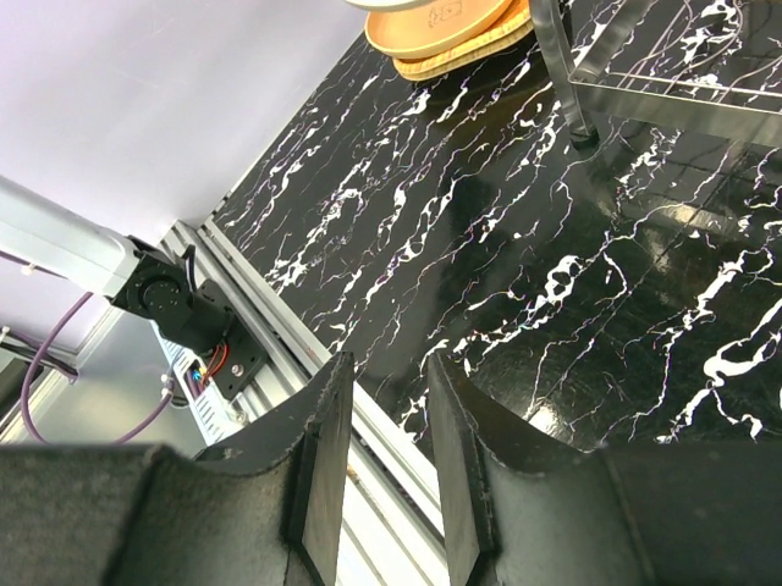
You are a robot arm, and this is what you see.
[request] Check the distance from my fingertips to the dish rack at [682, 64].
[reply] Around 426 millimetres to the dish rack at [682, 64].
[request] Does the end effector have to travel left to line up with the rack leg at [546, 21]?
[reply] No.
